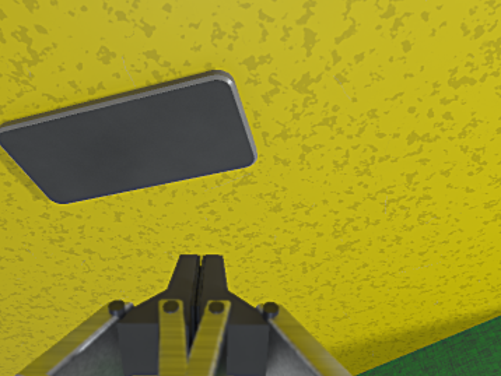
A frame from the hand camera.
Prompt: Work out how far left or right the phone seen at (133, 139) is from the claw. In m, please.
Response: It's 0.048 meters left.

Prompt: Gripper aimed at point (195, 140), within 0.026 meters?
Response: yes

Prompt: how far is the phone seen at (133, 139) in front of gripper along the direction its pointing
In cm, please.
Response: I'd say 11.0 centimeters.

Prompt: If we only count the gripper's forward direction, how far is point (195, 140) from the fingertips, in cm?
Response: Point (195, 140) is 11.1 centimeters ahead.

